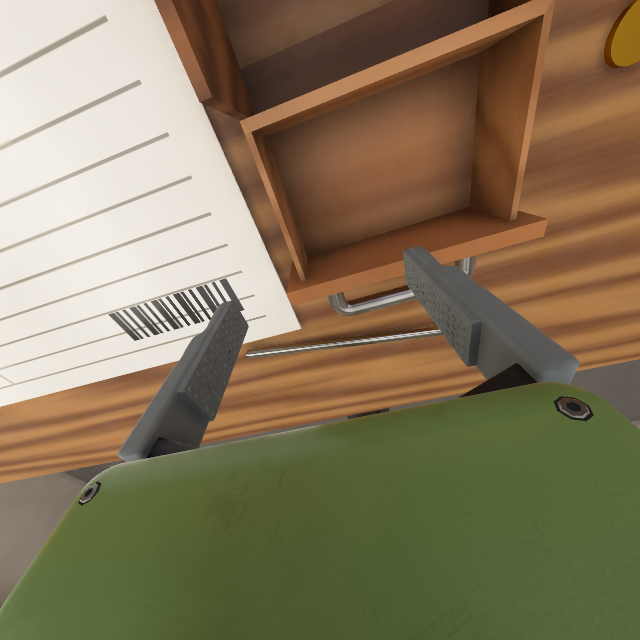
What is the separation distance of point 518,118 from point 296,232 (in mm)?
160

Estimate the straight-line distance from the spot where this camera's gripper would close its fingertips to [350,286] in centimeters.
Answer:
4.4

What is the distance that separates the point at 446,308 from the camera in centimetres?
9.0

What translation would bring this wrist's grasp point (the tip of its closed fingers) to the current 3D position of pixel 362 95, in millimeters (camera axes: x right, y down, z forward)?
(29, -129, 7)

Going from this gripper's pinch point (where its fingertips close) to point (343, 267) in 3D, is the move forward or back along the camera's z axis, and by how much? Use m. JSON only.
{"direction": "forward", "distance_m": 0.045}

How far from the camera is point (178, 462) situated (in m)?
0.051

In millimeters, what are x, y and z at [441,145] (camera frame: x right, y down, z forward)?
(96, -137, 184)

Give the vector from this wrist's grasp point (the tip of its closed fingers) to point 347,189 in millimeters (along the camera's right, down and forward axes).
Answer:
(24, -94, 55)

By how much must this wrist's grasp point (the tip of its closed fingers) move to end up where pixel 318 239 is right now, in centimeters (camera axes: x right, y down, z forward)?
(-0.1, -6.0, 7.9)

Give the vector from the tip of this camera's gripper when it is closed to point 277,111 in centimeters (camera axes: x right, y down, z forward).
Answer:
(-2.3, -9.9, -1.5)

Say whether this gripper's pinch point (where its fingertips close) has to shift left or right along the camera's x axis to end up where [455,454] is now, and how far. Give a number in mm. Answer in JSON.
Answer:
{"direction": "right", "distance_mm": 22}

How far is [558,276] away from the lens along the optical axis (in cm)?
27.6

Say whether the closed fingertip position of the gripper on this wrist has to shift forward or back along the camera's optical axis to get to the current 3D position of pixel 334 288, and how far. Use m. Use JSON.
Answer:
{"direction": "forward", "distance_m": 0.037}

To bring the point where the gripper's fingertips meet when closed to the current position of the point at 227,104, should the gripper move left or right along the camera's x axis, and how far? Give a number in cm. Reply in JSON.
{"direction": "left", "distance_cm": 4.6}

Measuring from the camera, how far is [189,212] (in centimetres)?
22.2

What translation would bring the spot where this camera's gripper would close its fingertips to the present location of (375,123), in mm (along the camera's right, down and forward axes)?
(42, -130, 30)

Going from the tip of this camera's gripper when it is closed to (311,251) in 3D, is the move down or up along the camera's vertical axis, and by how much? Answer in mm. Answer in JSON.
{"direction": "up", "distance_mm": 50}

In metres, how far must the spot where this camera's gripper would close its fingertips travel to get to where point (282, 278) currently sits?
0.133

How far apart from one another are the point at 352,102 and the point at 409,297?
155mm

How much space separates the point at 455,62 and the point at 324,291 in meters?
0.177
